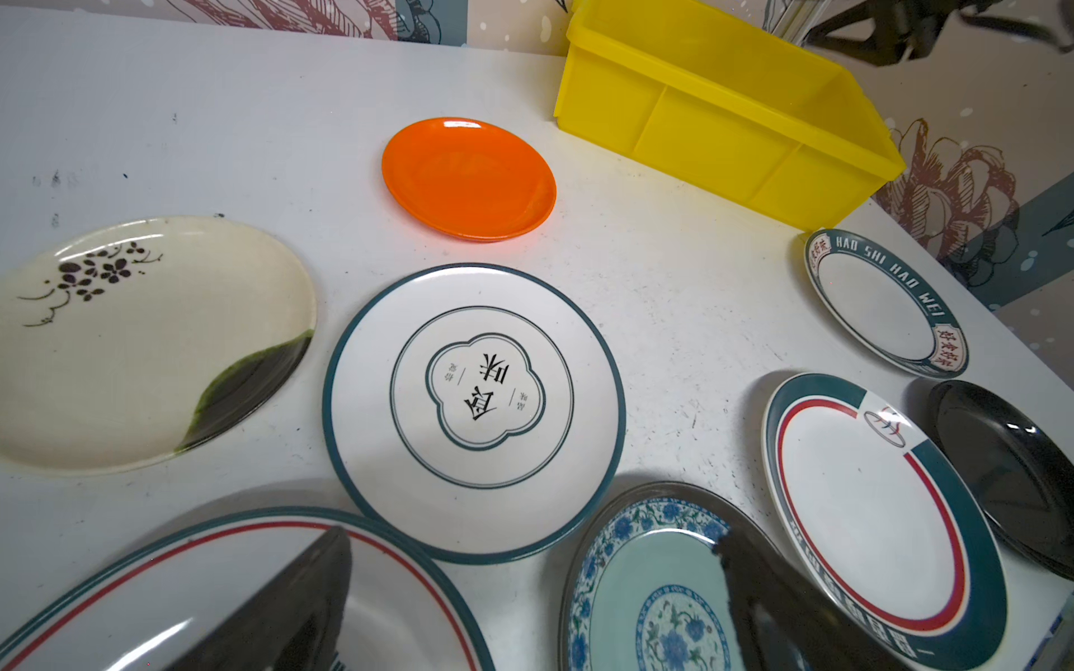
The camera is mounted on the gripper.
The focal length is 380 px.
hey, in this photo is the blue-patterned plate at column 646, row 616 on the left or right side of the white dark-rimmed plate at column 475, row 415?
right
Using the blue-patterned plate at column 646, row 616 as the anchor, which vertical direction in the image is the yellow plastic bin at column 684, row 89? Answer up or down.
up
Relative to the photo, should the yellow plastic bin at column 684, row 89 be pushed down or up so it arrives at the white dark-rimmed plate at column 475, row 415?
down
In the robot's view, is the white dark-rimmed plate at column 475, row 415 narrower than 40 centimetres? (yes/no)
yes
